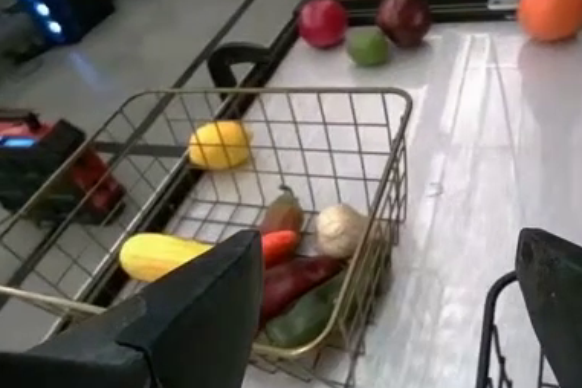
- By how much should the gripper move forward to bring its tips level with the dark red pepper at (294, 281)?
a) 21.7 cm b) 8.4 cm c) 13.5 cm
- a) 21.7 cm
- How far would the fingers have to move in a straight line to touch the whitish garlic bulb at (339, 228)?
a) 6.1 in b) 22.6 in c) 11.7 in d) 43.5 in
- c) 11.7 in
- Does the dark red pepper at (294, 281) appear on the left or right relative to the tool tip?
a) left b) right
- a) left
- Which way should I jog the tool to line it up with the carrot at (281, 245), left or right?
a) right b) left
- b) left
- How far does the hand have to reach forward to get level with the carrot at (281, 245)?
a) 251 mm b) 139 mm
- a) 251 mm
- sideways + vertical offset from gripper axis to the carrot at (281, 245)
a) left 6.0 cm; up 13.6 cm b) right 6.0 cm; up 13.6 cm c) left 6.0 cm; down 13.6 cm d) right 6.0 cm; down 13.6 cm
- c) left 6.0 cm; down 13.6 cm
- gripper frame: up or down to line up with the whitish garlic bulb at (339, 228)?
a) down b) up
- a) down
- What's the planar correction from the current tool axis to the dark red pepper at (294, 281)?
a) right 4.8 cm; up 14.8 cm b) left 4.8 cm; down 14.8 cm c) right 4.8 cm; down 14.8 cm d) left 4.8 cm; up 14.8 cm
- b) left 4.8 cm; down 14.8 cm
